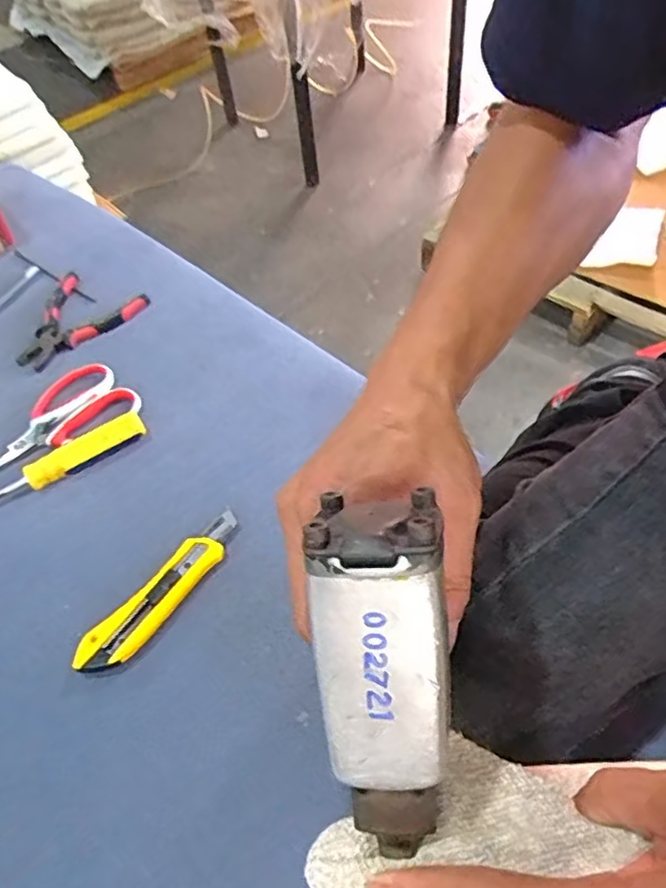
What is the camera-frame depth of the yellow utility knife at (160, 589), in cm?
51.9
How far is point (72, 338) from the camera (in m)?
0.720
